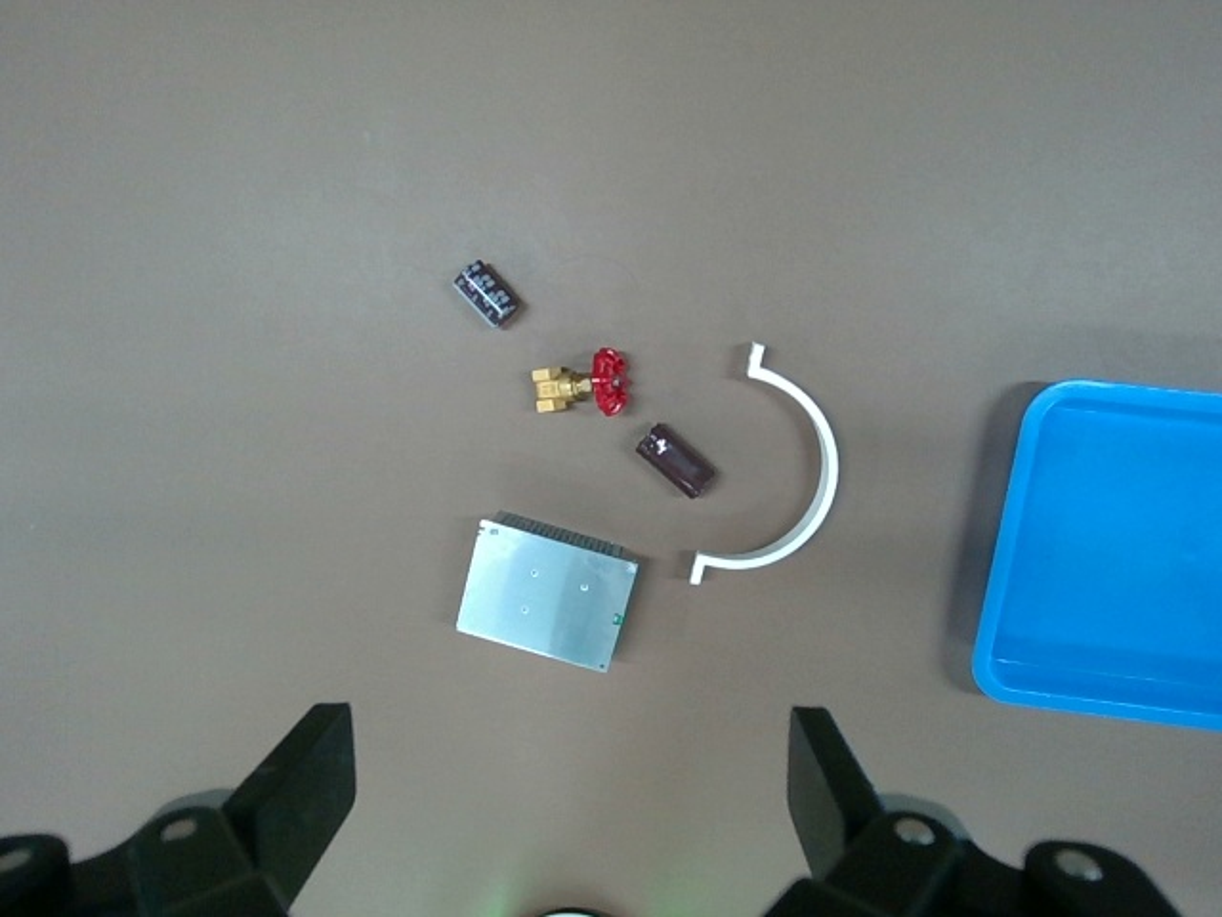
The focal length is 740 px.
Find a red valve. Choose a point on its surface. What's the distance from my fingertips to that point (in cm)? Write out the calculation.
Where the fingertips would meet: pixel (570, 746), depth ≈ 16.4 cm
Red valve: pixel (608, 373), depth ≈ 55.7 cm
Forward = object depth − fingertip depth = 55.7 − 16.4 = 39.3 cm
Right of the fingertips ≈ 0.4 cm
Down from the fingertips ≈ -13.2 cm
Distance = √(forward² + right² + down²) = √(39.3² + 0.4² + (-13.2)²) = 41.5 cm
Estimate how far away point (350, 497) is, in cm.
63.2
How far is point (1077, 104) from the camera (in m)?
0.538
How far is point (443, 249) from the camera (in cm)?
58.8
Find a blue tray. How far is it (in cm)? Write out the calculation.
Pixel: (1100, 621)
Edges: (1095, 712), (1129, 386)
Span in pixels = √((1129 − 1095)² + (712 − 386)²) = 328 px
Physical span ≈ 26.2 cm
Distance from the camera = focal length × physical span ÷ span in pixels = 740 × 26.2 ÷ 328 = 59.1 cm
